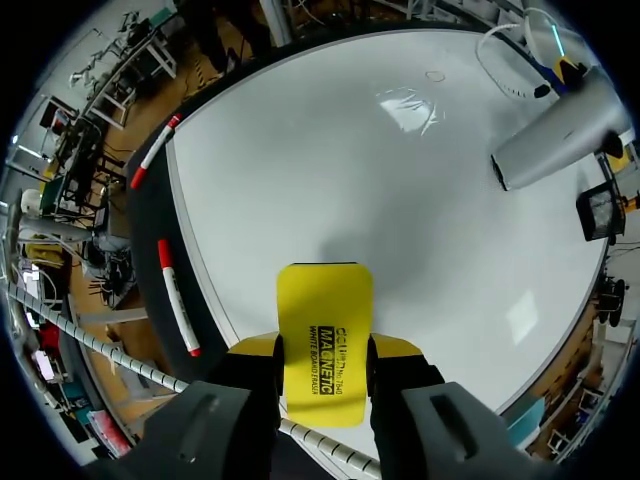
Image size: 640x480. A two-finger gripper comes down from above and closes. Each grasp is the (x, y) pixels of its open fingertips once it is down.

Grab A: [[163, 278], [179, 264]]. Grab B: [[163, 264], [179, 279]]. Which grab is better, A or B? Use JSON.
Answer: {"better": "A", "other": "finger_hits_object"}

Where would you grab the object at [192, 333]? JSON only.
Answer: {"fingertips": [[165, 297], [189, 288]]}

